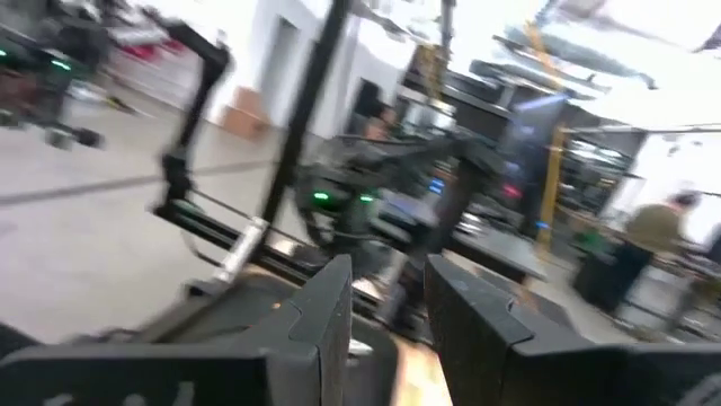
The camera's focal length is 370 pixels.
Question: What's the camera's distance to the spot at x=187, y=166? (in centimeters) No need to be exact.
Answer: 83 centimeters, roughly.

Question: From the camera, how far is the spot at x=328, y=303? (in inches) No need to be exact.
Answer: Depth: 3 inches.

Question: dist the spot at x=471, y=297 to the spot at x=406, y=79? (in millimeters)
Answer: That's roughly 5405 millimeters.

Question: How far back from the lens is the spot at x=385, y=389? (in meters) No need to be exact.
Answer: I'd estimate 0.60 meters.

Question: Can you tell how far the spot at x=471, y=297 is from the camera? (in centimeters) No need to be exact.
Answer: The spot at x=471, y=297 sits about 8 centimeters away.

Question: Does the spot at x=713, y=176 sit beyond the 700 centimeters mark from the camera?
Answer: Nope

